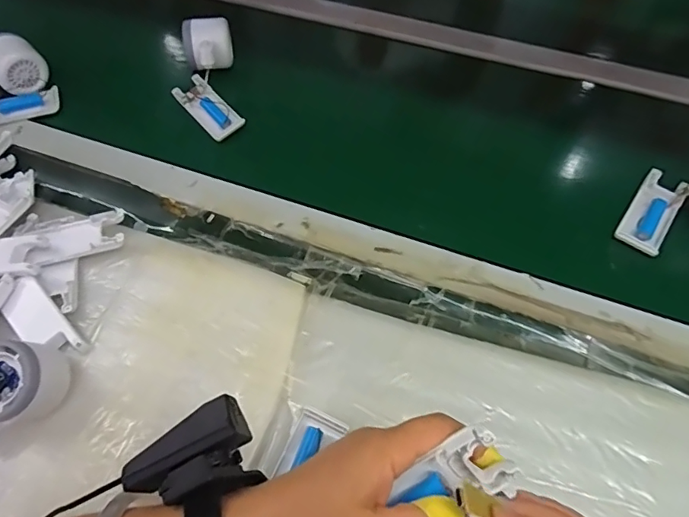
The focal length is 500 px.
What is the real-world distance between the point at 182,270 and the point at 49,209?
0.164 metres

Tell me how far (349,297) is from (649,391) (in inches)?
9.96

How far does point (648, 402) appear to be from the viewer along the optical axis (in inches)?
16.23

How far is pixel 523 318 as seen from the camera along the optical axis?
1.476 feet

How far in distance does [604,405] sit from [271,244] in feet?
1.036

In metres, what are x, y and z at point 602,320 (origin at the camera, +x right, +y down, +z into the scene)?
(0.228, 0.055, 0.458)

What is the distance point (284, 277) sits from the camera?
18.03 inches

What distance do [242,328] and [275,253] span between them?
0.087 m

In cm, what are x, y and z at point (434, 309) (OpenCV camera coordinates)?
(8.0, 4.6, 45.8)

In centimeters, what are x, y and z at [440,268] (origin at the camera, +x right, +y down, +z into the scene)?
(9.0, 0.9, 47.8)

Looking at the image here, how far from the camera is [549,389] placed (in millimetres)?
414

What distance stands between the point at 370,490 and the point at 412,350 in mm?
186

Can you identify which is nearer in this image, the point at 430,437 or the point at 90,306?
the point at 430,437

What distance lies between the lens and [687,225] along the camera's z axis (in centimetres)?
53.1

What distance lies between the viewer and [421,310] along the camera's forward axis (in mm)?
456

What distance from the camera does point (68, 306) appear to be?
425 millimetres

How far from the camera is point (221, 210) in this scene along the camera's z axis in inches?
19.71

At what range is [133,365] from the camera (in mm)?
406

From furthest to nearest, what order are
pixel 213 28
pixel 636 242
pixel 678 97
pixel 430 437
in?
pixel 678 97
pixel 213 28
pixel 636 242
pixel 430 437

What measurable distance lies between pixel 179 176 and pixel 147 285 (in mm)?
133

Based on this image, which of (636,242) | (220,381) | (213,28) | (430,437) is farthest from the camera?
(213,28)

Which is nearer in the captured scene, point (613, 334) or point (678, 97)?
point (613, 334)

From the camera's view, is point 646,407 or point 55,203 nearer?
point 646,407
